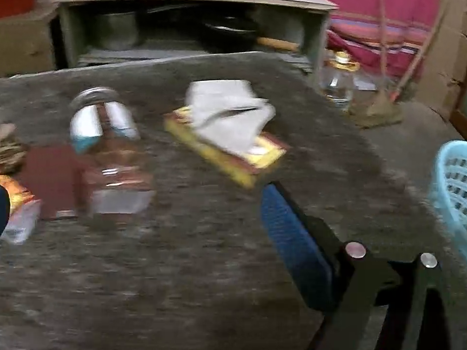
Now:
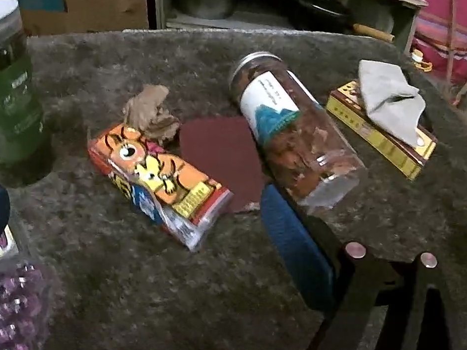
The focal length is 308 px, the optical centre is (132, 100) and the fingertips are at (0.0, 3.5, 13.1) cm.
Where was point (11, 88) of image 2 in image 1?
out of view
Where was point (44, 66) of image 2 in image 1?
out of view
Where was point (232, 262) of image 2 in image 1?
[46, 254]
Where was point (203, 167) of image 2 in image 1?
[28, 183]
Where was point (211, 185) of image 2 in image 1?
[22, 196]
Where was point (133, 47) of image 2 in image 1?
[10, 91]
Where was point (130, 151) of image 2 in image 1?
out of view
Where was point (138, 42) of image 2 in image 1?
[16, 87]
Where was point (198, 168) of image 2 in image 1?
[23, 184]
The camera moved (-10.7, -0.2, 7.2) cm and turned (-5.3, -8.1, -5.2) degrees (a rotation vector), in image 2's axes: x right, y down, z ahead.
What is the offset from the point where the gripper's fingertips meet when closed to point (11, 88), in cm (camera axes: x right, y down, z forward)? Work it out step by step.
Match in image 1: out of view, so can't triangulate
Estimated depth ≈ 17.6 cm
Right of the camera ≈ -7.4 cm
Down from the camera ≈ -0.7 cm
From the fingertips = (right, down, depth) - fingertips = (-7.4, -0.7, 17.6) - (0.0, 3.5, 13.1) = (-7.4, -4.2, 4.5) cm
Is that point where the fingertips would close? no
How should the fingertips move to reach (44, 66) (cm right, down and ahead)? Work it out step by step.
Match in image 1: out of view, so can't triangulate
Estimated depth ≈ 34.1 cm
Right of the camera ≈ -10.1 cm
Down from the camera ≈ -3.9 cm
From the fingertips = (right, down, depth) - fingertips = (-10.1, -3.9, 34.1) - (0.0, 3.5, 13.1) = (-10.1, -7.4, 21.0) cm
Is that point where the fingertips would close? no
